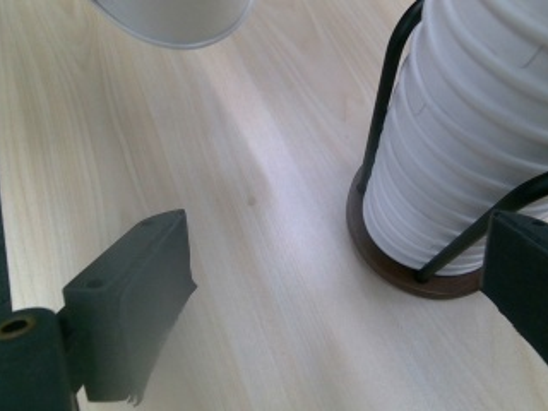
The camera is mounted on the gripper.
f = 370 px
Is the surface at 192,369 less than 50 cm away from where the picture was taken? Yes or no? yes
how far away is the surface at 264,55 from the camera in this shot roughly 30.7 cm
how far away is the surface at 490,365 from the camera in this shot roughly 19.6 cm
